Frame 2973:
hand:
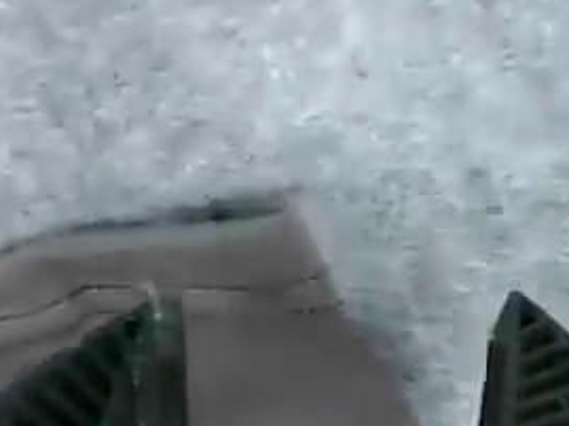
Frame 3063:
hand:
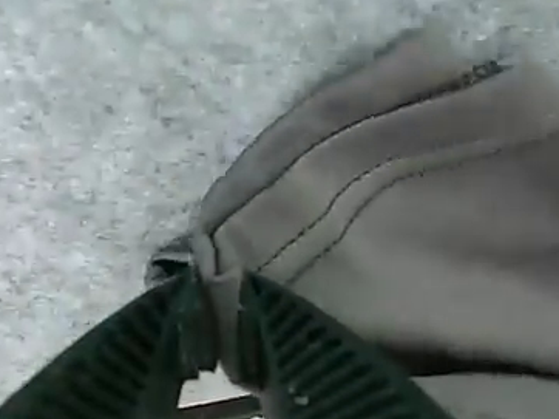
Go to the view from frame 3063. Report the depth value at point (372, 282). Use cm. It's roughly 17.7 centimeters from the lens.
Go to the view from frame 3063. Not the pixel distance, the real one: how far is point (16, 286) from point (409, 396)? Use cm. roughly 13.7 centimeters
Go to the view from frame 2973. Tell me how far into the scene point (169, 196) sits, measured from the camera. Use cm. It's about 14.6 centimeters away.
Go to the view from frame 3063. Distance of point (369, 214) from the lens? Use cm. 16.7 centimeters from the camera.
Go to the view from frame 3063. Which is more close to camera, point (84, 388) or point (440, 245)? Point (84, 388) sits closer.
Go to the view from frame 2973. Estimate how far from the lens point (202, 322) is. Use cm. Looks like 15.9 centimeters.
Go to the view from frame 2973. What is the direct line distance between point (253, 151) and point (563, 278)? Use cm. Estimated: 5.2 centimeters.
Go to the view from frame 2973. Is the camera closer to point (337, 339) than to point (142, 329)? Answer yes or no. no
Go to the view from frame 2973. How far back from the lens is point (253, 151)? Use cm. I'd estimate 14.0 centimeters.
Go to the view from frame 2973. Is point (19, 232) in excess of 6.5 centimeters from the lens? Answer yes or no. yes
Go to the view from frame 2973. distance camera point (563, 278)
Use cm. It's roughly 15.1 centimeters from the lens.
